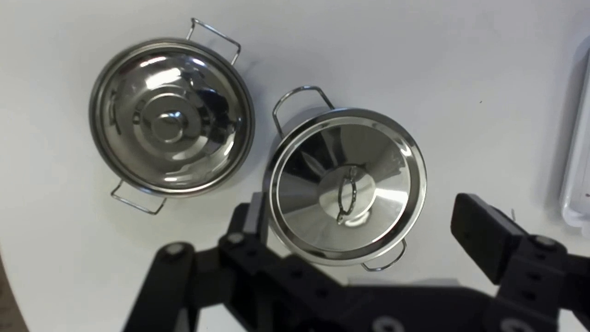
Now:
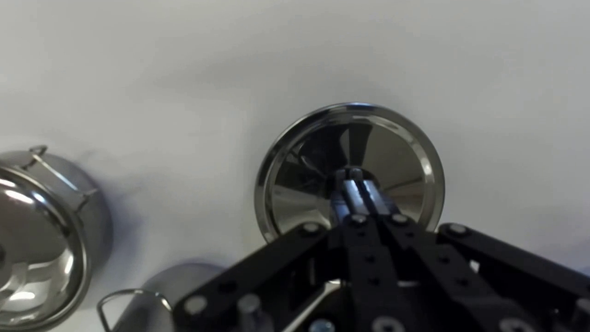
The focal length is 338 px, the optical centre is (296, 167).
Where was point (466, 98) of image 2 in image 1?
out of view
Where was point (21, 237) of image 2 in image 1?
[200, 102]
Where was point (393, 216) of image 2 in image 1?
on the gripper
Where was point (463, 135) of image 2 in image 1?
out of view
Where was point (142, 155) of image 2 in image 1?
[255, 32]
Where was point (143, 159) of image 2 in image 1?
[257, 36]
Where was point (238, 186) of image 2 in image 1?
[336, 35]
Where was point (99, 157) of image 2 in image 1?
[223, 44]
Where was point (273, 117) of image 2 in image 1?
out of view
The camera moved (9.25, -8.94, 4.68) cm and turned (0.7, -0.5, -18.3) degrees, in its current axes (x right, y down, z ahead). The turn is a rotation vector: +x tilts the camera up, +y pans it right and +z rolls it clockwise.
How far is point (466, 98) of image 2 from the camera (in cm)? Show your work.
Same point in image 1: out of view, so can't triangulate
Depth by eye ≈ 18.4 cm
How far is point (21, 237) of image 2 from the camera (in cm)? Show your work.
Same point in image 1: (200, 102)
Lens distortion: small
With the camera's turn undone = (200, 102) rotated by (-0.7, 0.5, 18.3) degrees = (228, 80)
Parallax in x = 228 − 21 = 207 px
Pixels from centre = 228 − 296 = -68 px
Depth = (focal length × move right − pixels from centre × move ahead) / parallax = (338 × 9.25 − (-68) × 4.68) / 207 = (3126.5 − (-318.24)) / 207 = 3444.74 / 207 = 16.6 cm
